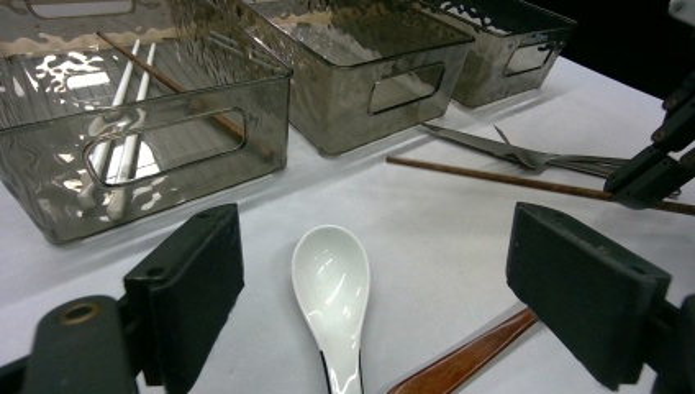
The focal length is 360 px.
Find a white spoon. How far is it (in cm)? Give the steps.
Pixel: (330, 284)
Edges: (300, 309), (366, 309)
Size in the image = 366 - 300 = 66 px
Physical size ≈ 3.4 cm
Distance from the camera = focal length × physical size / size in the image = 360 × 3.4 / 66 = 18.5 cm
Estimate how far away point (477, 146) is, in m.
0.317
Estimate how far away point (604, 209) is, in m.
0.285
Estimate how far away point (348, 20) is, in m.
0.444
